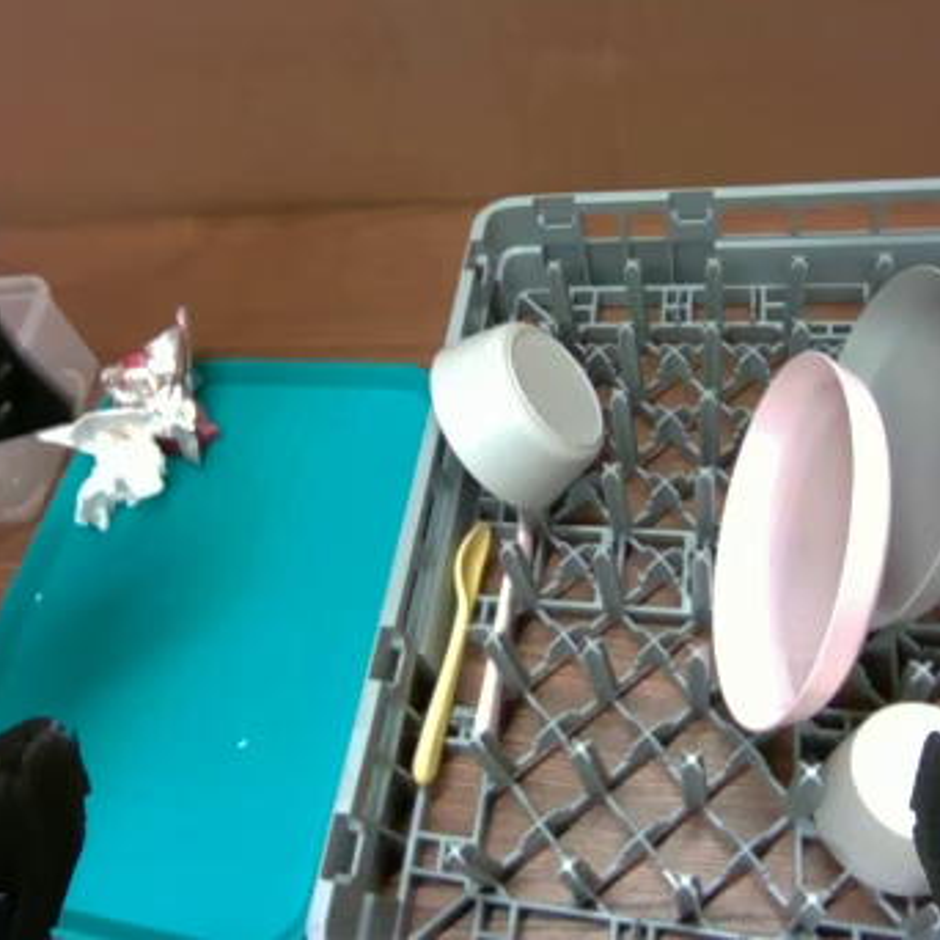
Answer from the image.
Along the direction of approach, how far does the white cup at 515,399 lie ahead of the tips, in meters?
The white cup at 515,399 is 0.393 m ahead.

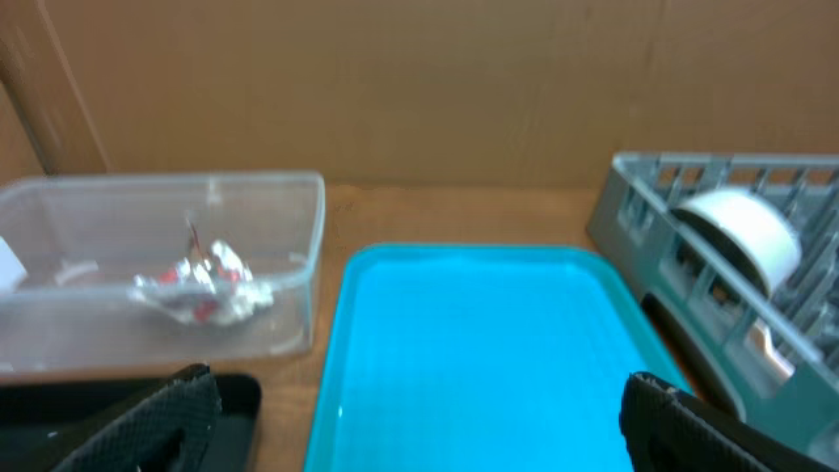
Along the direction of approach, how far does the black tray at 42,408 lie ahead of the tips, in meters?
The black tray at 42,408 is 0.155 m ahead.

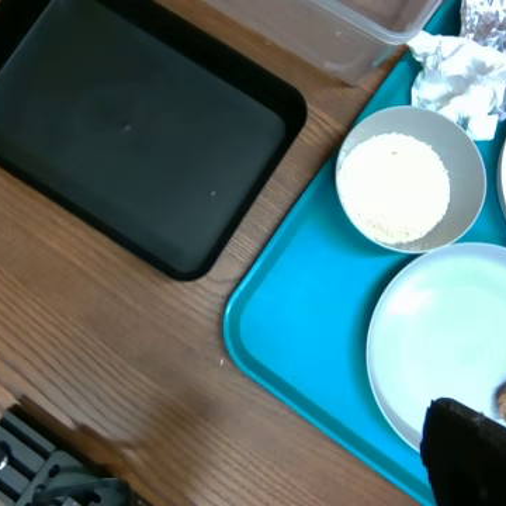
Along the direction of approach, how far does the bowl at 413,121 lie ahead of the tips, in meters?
The bowl at 413,121 is 0.320 m ahead.

